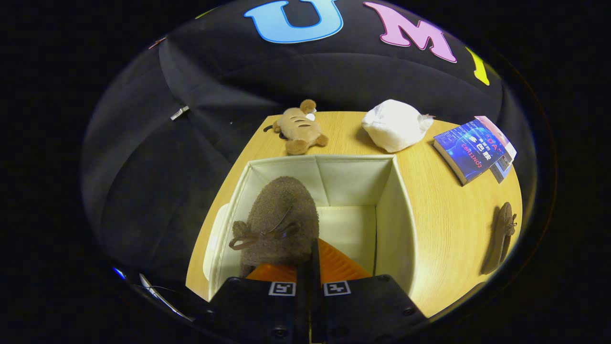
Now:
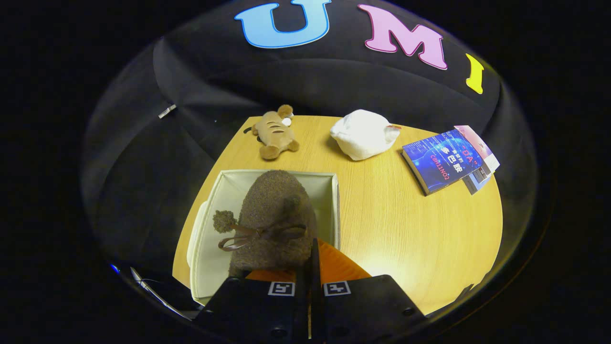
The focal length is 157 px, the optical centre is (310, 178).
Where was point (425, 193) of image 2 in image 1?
[461, 183]
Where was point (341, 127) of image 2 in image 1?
[373, 117]
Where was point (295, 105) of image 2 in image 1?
[316, 100]
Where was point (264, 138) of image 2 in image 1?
[289, 133]
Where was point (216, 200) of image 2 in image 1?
[242, 197]
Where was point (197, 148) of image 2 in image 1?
[213, 151]
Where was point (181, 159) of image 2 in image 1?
[196, 163]
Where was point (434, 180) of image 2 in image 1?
[469, 168]
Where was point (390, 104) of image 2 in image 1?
[411, 97]
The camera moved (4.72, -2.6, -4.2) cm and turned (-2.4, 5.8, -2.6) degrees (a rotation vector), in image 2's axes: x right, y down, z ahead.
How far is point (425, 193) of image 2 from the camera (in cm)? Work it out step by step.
Match in image 1: (461, 183)
Lens distortion: too large to triangulate
Depth ≈ 33.9 cm
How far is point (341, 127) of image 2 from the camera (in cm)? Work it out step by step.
Match in image 1: (373, 117)
Lens distortion: too large to triangulate
Depth ≈ 38.0 cm
